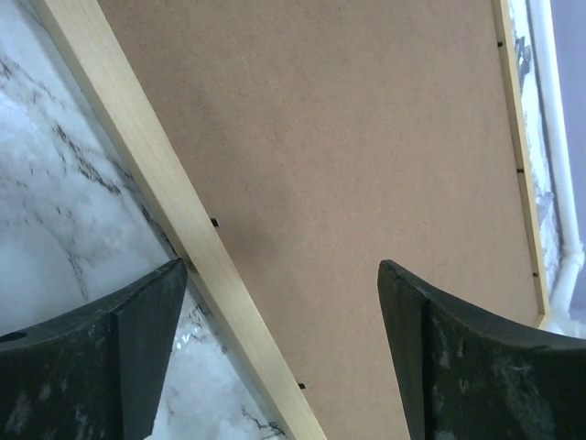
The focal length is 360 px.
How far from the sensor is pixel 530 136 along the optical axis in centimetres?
53.8

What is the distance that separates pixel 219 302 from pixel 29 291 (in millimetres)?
69

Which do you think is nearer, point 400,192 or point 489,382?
point 489,382

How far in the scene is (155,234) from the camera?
0.491ft

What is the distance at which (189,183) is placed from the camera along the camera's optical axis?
0.145 m

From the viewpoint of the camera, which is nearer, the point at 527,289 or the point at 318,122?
the point at 318,122

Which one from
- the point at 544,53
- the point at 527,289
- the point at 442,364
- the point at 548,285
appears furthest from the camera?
the point at 548,285

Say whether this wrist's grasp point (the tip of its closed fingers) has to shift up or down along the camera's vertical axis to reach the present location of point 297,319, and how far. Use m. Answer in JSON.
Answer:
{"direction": "down", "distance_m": 0.032}

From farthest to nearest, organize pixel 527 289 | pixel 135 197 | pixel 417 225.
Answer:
1. pixel 527 289
2. pixel 417 225
3. pixel 135 197

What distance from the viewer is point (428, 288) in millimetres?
110

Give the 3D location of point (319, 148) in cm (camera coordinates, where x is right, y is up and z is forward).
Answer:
(1.2, 4.0, 19.2)

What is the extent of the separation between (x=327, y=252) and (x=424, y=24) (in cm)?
17.3

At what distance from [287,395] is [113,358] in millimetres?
120

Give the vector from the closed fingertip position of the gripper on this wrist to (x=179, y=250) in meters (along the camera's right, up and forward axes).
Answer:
(-0.043, 0.008, 0.003)

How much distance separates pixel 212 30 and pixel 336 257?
0.129m

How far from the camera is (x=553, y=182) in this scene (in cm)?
63.5

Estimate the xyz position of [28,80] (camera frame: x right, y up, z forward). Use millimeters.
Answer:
(-90, 48, 119)

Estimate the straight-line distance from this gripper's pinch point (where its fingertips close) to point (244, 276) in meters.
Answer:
0.027

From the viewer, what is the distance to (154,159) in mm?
137

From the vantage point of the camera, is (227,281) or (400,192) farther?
(400,192)

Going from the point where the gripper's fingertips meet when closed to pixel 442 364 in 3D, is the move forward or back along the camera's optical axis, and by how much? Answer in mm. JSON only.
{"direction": "back", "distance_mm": 63}

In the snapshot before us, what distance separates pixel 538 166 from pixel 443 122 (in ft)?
1.369

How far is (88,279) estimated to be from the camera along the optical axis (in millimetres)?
132

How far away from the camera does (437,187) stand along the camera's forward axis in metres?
0.267

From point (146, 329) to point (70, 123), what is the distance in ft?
0.260

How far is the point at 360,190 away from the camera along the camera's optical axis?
215 mm

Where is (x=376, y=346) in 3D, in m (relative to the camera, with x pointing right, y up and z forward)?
(0.054, -0.082, 0.237)
